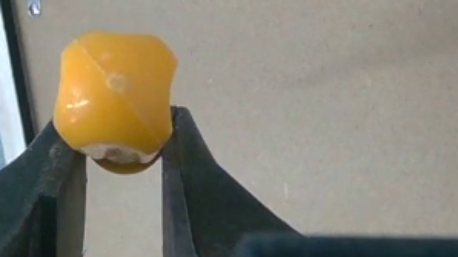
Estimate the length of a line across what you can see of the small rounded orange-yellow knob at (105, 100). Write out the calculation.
Real size ≈ 2.0 cm
Edges: (57, 97), (169, 105)
Apparent size = √((169 − 57)² + (105 − 97)²) = 112 px
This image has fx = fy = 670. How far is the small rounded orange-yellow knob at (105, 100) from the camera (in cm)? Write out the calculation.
Distance from the camera = focal length × real size / apparent size = 670 × 2.0 / 112 = 12.0 cm
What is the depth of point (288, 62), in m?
0.266
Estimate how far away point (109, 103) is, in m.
0.112
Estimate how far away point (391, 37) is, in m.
0.246
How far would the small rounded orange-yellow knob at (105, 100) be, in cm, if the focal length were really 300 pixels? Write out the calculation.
Distance from the camera = focal length × real size / apparent size = 300 × 2.0 / 112 = 5.4 cm
